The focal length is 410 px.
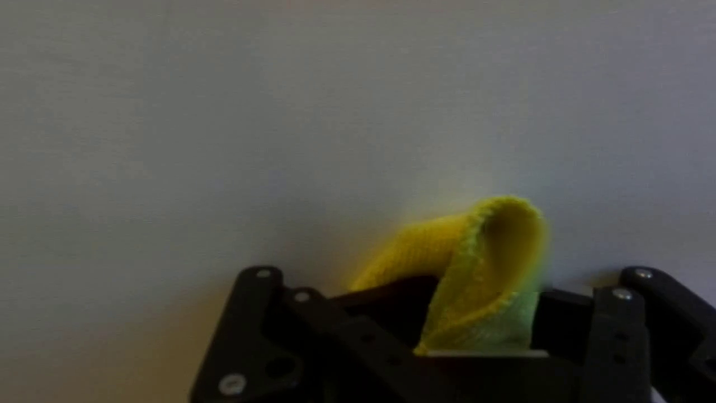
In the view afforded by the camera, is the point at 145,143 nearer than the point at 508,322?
No

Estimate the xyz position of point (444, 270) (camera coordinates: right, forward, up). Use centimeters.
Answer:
(2.7, 13.1, -2.1)

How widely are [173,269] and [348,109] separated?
0.08m

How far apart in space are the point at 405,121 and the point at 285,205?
4.6 cm

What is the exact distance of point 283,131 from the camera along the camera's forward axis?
0.12 meters

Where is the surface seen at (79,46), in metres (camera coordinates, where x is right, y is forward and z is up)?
(-0.079, 0.116, 0.045)

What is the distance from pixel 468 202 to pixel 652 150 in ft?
0.19

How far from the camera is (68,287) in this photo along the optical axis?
0.14m

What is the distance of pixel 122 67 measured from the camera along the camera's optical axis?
0.388ft

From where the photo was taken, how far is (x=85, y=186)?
0.421ft

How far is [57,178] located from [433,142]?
11.7cm

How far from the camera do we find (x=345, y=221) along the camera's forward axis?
0.13 metres

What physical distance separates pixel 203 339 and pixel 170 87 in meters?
0.09

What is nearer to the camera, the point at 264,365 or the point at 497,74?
the point at 264,365

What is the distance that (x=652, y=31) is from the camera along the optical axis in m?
0.12

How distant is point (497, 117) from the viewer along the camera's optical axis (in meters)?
0.12

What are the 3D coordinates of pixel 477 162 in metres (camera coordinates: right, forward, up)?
(0.036, 0.126, 0.013)

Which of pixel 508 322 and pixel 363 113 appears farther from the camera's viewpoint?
pixel 363 113

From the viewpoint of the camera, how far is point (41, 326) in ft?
0.47

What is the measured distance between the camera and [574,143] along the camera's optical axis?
12.5 centimetres

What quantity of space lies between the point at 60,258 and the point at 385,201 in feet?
0.35
